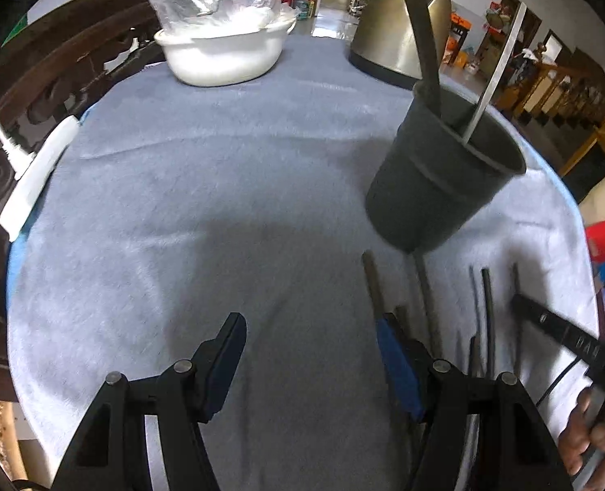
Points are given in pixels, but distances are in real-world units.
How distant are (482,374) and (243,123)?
298 millimetres

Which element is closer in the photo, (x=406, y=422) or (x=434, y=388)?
(x=434, y=388)

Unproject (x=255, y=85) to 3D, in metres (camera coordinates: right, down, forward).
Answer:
(-0.059, -0.197, 0.256)

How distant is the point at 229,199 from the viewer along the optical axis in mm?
174

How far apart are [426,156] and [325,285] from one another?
3.75 inches

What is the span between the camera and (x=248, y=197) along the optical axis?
176 mm

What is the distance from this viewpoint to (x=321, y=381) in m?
0.13

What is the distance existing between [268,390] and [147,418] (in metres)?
0.08

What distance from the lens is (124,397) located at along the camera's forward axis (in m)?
0.05

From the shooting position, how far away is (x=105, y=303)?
0.414ft

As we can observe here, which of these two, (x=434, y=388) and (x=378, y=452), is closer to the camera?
(x=434, y=388)

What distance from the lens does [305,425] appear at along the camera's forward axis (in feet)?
0.37

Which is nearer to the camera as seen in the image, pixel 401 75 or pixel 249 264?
pixel 249 264

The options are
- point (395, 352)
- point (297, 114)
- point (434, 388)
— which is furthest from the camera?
point (297, 114)

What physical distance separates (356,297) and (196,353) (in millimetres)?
102

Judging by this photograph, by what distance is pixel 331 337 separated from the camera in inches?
5.45

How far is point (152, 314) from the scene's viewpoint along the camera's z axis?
130 mm

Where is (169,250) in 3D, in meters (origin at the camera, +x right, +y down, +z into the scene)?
(-0.089, 0.003, 0.150)

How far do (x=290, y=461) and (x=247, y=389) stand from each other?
51 millimetres

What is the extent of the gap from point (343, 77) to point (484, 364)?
14.77 inches

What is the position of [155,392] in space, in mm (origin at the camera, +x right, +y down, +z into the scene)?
(-50, 48, 62)

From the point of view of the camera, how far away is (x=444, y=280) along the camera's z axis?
0.16 metres

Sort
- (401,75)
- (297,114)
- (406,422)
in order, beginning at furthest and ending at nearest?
(401,75) > (297,114) > (406,422)
